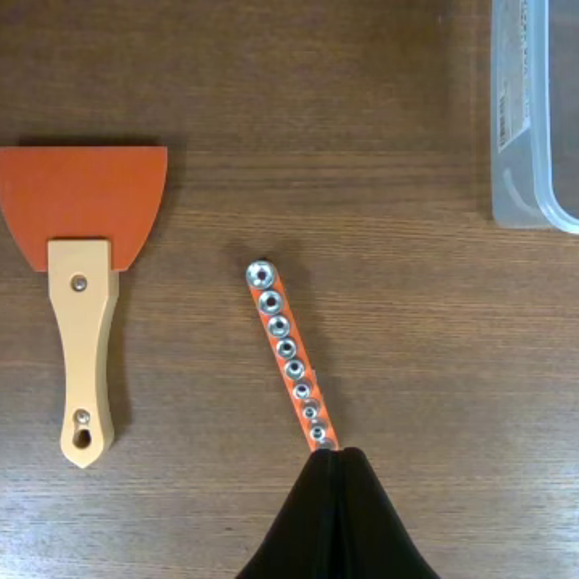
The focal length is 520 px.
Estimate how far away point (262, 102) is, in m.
0.31
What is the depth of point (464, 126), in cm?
31.3
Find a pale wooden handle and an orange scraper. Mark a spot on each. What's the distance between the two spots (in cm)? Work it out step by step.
Pale wooden handle: pixel (81, 275), depth ≈ 29.3 cm
Orange scraper: pixel (78, 192), depth ≈ 29.4 cm
Gap across the image ≈ 4.7 cm
Depth gap = 29.4 - 29.3 = 0.1 cm
Straight-line distance = √(gap across the image² + depth gap²) = √(4.7² + 0.1²) = 4.7 cm
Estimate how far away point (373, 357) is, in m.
0.31
